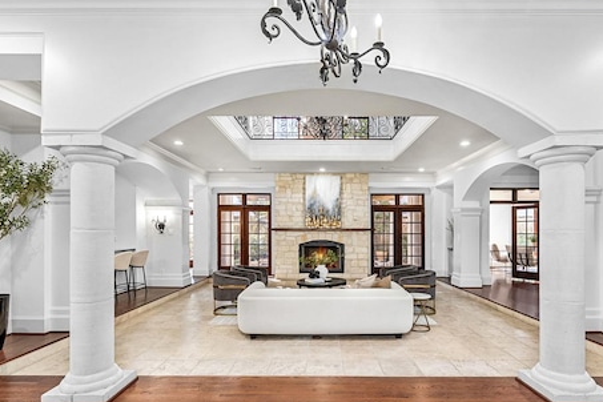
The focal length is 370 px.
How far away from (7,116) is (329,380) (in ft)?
16.1

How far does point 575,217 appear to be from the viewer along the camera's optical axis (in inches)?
109

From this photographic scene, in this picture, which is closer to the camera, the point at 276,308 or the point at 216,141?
the point at 276,308

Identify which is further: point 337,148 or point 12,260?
point 337,148

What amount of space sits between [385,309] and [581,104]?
2.87m

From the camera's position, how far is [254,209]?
1086cm

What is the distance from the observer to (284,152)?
9.01m

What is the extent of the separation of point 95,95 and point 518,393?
4086 mm

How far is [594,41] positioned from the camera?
286 centimetres

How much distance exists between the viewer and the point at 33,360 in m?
3.91

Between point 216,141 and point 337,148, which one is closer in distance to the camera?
point 216,141

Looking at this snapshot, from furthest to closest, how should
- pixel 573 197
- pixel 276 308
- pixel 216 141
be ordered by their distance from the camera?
pixel 216 141
pixel 276 308
pixel 573 197

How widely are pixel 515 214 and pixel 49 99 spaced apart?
11.3m

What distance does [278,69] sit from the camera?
9.90 feet

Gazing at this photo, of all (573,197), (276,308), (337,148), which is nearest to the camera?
(573,197)

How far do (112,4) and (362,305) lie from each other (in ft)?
12.5

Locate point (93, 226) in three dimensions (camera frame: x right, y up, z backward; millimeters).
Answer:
(-1588, -212, -2935)

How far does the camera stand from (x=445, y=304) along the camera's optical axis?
6744mm

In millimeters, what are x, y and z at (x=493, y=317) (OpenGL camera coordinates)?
(3105, -1887, -5707)

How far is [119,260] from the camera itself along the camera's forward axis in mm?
7160

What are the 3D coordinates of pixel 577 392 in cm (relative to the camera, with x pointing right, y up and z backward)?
(210, -145, -260)

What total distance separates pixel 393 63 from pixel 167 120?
196cm

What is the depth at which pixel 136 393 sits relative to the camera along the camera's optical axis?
117 inches
